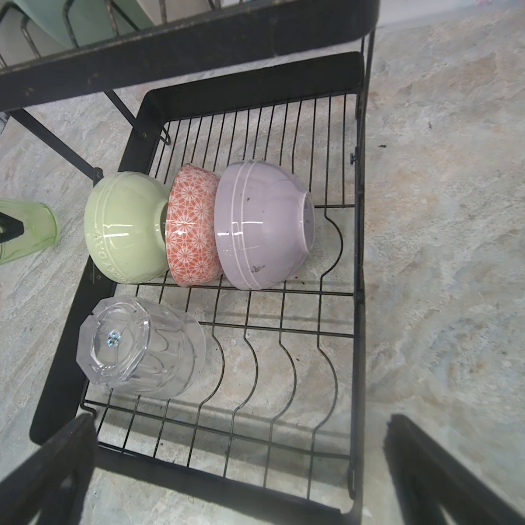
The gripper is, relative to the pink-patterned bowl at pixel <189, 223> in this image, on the right.
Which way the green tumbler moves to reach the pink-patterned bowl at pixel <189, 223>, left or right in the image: right.
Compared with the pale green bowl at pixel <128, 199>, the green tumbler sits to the left in the photo.
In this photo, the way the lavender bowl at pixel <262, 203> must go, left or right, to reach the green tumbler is left.
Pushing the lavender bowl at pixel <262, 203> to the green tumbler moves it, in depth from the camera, farther
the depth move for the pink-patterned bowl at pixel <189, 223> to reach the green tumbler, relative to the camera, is farther
